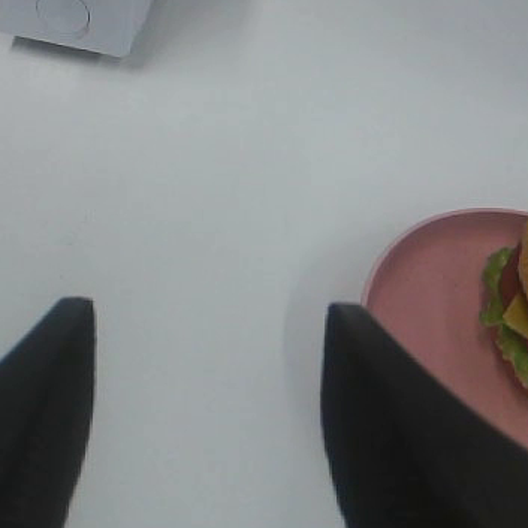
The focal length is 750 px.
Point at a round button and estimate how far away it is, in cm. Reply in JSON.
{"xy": [60, 9], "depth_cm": 49.7}
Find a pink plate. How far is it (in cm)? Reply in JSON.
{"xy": [422, 290], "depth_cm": 42.6}
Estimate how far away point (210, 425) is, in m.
0.365
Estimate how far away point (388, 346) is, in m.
0.101
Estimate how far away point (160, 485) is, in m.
0.345
